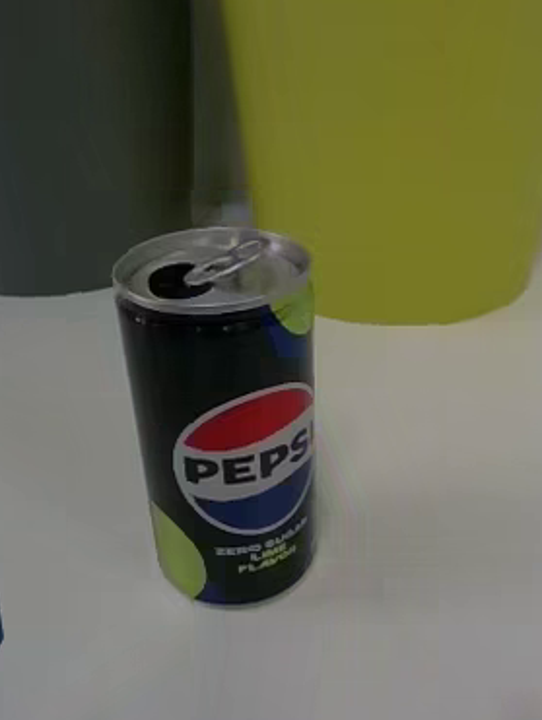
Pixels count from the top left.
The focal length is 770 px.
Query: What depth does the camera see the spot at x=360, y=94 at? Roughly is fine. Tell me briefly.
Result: 13 inches or so.
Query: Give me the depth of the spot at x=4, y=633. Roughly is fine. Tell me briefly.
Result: Depth: 9 inches.
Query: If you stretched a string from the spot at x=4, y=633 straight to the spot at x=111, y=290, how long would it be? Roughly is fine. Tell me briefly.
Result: Close to 10 inches.
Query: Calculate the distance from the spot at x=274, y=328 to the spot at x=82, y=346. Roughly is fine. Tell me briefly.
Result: About 8 inches, straight-line.
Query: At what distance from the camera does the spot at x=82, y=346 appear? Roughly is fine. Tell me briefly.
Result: 15 inches from the camera.
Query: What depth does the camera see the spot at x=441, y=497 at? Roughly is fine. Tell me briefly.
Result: Somewhere near 11 inches.
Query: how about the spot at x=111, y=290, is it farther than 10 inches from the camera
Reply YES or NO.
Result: YES
